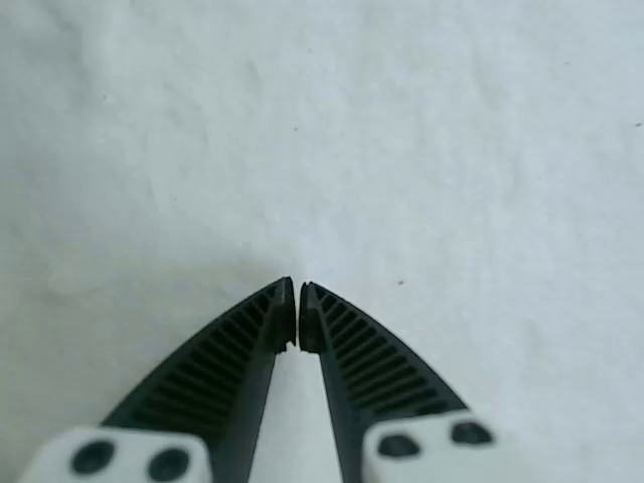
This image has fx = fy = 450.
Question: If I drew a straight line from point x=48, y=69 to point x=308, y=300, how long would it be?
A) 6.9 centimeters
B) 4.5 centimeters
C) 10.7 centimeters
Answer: C

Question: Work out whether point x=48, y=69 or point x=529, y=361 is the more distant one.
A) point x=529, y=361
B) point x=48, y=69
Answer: A

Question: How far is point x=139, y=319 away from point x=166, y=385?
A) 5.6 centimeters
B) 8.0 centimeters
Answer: A

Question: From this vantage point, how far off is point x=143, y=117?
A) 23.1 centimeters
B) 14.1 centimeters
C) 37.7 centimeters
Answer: B

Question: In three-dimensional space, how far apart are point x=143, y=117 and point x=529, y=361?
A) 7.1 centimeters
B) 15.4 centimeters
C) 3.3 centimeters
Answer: B

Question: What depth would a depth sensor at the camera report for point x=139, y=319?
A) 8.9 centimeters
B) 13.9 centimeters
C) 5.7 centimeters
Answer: B

